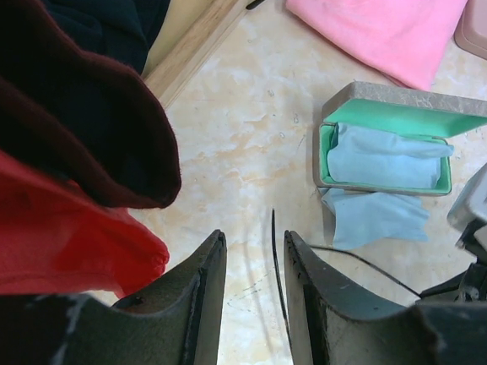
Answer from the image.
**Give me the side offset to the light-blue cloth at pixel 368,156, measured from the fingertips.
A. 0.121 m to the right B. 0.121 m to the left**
A.

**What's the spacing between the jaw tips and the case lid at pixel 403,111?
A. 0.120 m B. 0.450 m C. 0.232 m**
C.

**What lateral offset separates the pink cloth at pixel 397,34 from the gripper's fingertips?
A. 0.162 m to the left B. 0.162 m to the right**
B.

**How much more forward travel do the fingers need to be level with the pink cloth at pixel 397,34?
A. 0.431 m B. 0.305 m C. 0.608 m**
B.

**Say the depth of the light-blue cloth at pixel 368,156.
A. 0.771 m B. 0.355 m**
B.

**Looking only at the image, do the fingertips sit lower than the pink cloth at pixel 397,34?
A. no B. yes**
B.

